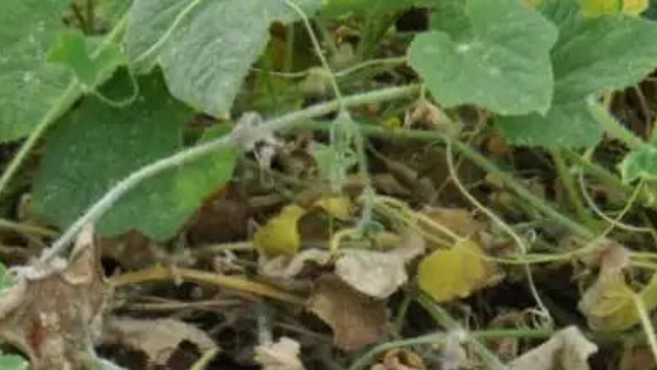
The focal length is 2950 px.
Q: From where this photo was taken, how far away is the vine stem near (214, 148)?
1: 3.83 meters 2: 1.35 meters 3: 1.91 meters 4: 2.71 meters
A: 2: 1.35 meters
Q: What depth would a depth sensor at the camera report for point (279, 345)?
1: 0.80 meters 2: 1.36 meters
A: 2: 1.36 meters
Q: Give me the range from the camera to point (191, 150).
1: 0.94 meters 2: 0.45 meters 3: 0.65 meters 4: 1.34 meters
A: 4: 1.34 meters
